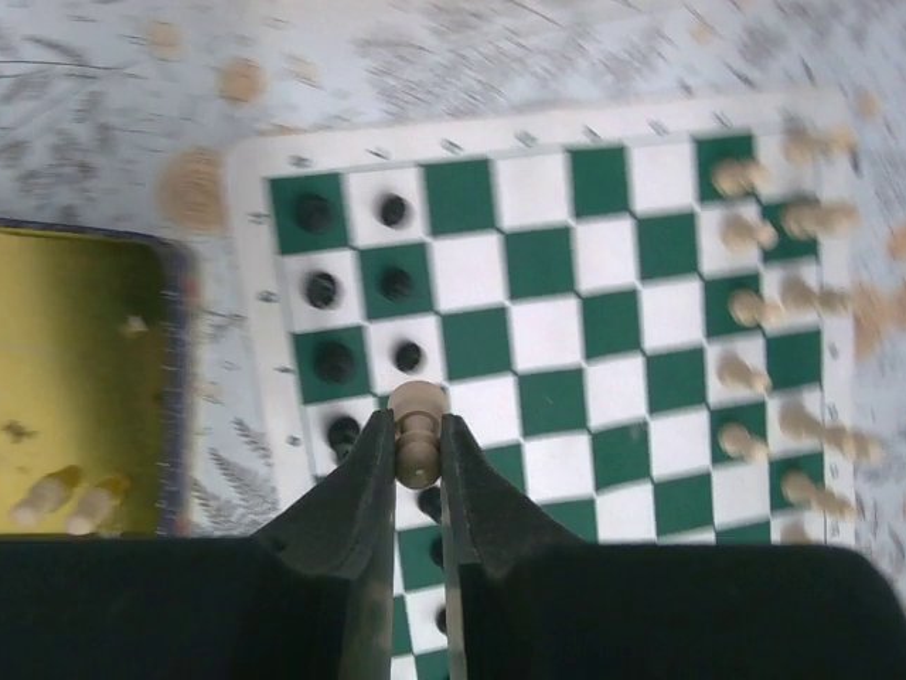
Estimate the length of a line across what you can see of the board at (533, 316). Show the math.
True size ≈ 33.2 cm
Opposite edges: (249, 315), (846, 318)
Apparent size = √((846 - 249)² + (318 - 315)²) = 597 px
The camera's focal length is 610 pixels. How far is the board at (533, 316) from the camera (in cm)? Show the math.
Distance = focal length × true size / apparent size = 610 × 33.2 / 597 = 33.9 cm
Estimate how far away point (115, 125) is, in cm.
27.2
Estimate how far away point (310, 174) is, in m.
0.288
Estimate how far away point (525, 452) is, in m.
0.327
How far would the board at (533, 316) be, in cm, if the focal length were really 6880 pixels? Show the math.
Distance = focal length × true size / apparent size = 6880 × 33.2 / 597 = 382.6 cm
